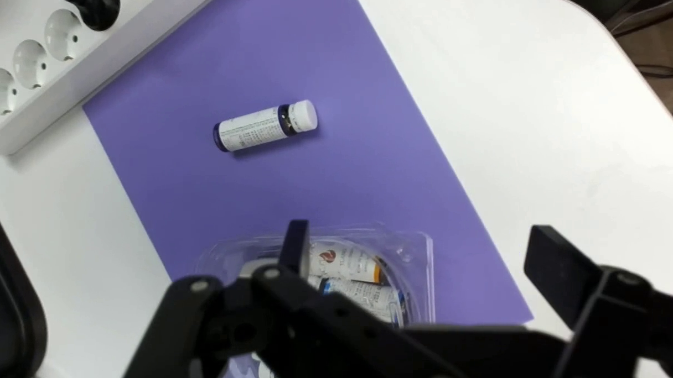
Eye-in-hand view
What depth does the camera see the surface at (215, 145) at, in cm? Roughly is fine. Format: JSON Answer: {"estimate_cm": 34}
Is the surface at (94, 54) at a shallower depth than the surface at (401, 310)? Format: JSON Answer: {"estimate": false}
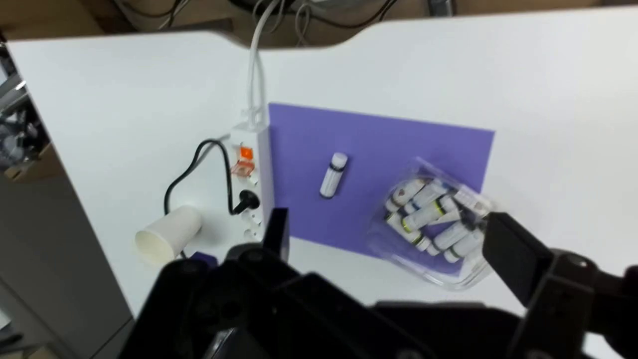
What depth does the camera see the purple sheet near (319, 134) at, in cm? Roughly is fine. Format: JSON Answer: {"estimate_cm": 56}
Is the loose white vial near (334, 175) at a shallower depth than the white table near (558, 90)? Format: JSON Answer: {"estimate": false}
